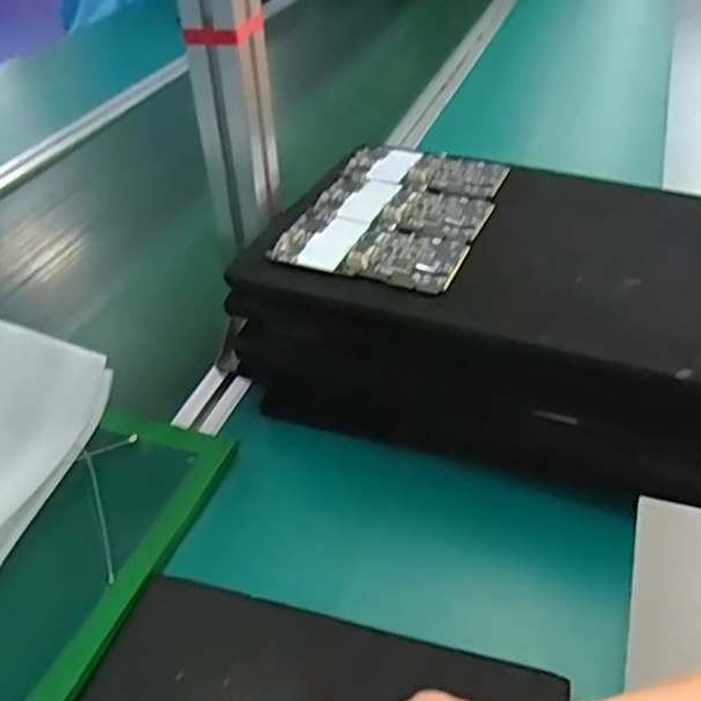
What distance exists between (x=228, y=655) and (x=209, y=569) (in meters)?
0.165

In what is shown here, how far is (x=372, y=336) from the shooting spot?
485 millimetres

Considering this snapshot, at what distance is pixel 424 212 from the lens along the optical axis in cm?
54.7

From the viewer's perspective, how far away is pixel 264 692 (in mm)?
399

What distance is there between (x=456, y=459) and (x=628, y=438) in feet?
0.402

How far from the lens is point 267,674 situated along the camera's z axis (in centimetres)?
40.5

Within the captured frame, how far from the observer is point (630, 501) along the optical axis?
0.489 meters

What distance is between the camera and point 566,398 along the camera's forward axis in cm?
45.4

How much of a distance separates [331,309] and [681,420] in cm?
22.4

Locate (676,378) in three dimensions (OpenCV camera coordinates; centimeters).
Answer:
(18.4, 1.6, 41.3)

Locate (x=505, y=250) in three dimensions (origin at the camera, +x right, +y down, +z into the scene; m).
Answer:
(0.105, -0.068, 0.495)

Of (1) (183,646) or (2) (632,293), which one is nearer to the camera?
(1) (183,646)

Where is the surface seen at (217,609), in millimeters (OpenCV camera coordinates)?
(-77, 150, 427)

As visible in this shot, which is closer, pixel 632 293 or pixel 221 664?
pixel 221 664

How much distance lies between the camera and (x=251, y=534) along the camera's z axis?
57.2 cm

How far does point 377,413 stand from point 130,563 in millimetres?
192

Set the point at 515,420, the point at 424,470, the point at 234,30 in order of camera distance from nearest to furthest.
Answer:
1. the point at 234,30
2. the point at 515,420
3. the point at 424,470

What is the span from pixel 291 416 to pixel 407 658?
0.672ft

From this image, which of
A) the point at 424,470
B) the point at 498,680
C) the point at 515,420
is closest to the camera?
the point at 498,680

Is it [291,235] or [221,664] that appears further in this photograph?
[291,235]

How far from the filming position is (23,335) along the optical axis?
1.516 feet

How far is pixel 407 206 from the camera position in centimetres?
55.1

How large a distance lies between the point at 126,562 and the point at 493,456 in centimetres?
25.1
